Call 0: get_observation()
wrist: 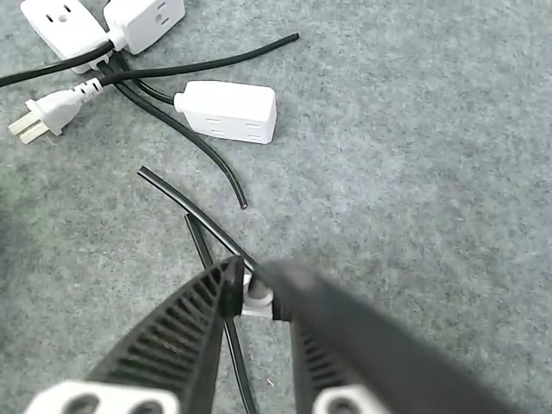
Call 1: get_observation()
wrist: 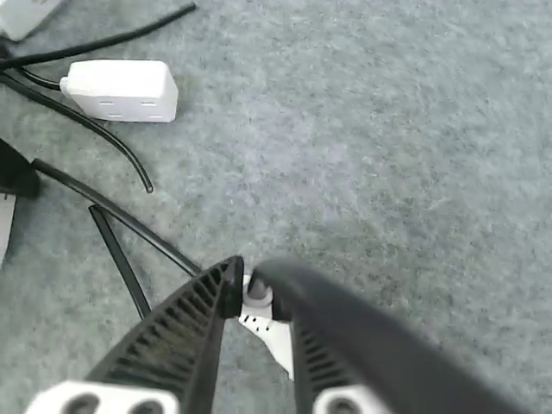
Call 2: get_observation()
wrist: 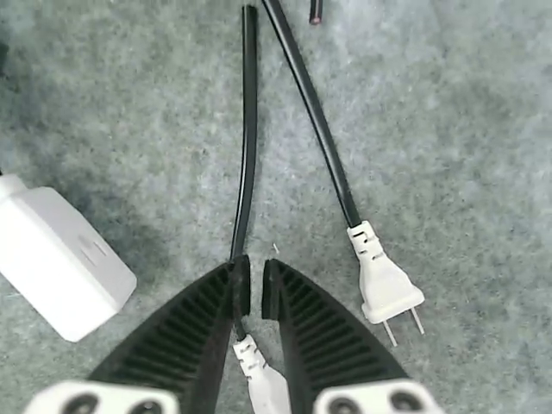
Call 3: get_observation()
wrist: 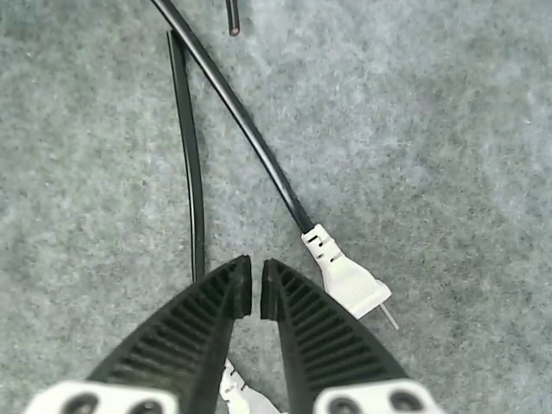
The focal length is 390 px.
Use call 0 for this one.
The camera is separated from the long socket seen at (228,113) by 21 centimeters.
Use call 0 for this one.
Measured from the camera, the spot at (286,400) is 19 centimeters away.
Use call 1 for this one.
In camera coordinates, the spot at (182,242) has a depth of 20 centimeters.
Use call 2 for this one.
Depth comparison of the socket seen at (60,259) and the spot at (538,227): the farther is the spot at (538,227).
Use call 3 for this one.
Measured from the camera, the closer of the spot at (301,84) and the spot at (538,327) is the spot at (301,84).
